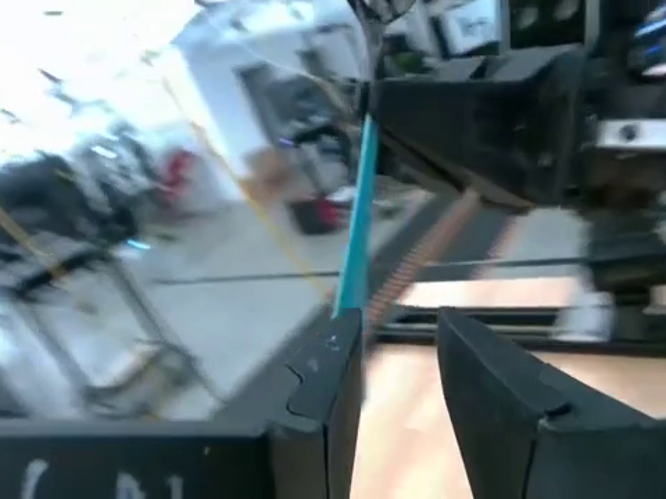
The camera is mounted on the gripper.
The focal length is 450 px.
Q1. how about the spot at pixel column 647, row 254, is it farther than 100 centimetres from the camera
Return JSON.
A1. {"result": false}

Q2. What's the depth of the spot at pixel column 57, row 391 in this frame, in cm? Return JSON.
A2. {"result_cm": 289.5}

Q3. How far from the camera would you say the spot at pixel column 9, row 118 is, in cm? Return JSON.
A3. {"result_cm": 316.8}

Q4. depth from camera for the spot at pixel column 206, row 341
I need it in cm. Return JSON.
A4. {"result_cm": 341.1}

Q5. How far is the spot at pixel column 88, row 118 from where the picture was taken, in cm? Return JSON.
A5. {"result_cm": 355.7}

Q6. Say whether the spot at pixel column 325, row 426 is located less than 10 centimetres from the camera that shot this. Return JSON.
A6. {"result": true}

